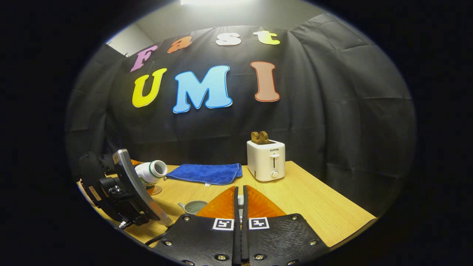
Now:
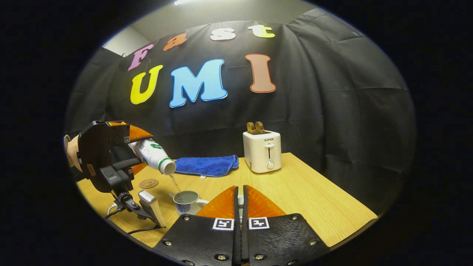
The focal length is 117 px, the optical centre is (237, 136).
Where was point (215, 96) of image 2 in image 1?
[220, 104]
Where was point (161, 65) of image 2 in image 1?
[165, 69]
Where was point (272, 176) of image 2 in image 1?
[276, 184]
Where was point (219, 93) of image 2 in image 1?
[224, 101]
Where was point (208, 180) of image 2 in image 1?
[213, 188]
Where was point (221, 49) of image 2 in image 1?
[227, 54]
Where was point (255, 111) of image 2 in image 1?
[258, 119]
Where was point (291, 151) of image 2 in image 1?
[293, 159]
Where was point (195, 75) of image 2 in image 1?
[200, 81]
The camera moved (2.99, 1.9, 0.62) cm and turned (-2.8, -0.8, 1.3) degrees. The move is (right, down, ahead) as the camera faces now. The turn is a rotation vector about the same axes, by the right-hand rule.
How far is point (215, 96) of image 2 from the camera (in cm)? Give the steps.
Match in image 1: (220, 104)
Lens distortion: too large to triangulate
Depth by eye ≈ 61.5 cm
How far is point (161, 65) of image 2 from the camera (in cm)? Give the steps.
Match in image 1: (165, 69)
Lens distortion: too large to triangulate
Depth by eye ≈ 55.5 cm
